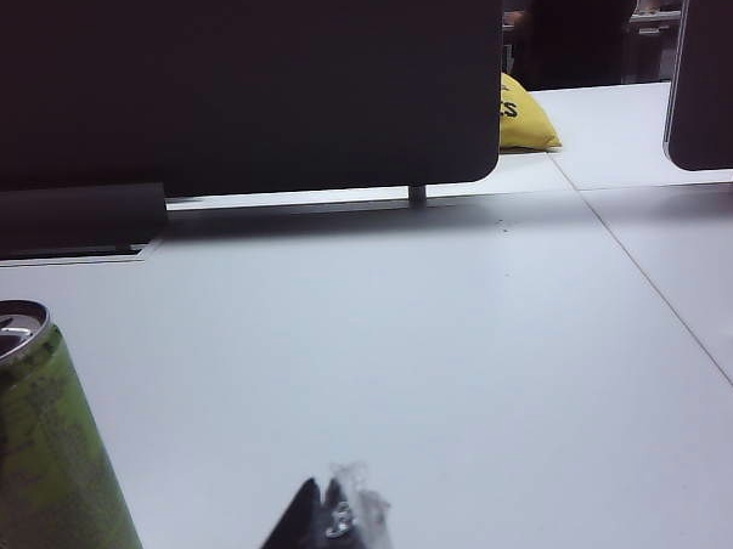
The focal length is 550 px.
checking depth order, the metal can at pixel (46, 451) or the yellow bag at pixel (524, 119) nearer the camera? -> The metal can.
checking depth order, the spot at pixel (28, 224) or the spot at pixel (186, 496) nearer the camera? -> The spot at pixel (186, 496).
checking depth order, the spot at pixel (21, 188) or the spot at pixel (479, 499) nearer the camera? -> The spot at pixel (479, 499).
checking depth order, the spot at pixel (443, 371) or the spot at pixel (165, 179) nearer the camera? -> The spot at pixel (443, 371).
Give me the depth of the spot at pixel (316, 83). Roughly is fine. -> 621mm.
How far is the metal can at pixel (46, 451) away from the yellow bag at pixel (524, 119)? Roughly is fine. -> 823mm.
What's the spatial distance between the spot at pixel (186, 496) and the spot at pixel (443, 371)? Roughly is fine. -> 180mm.
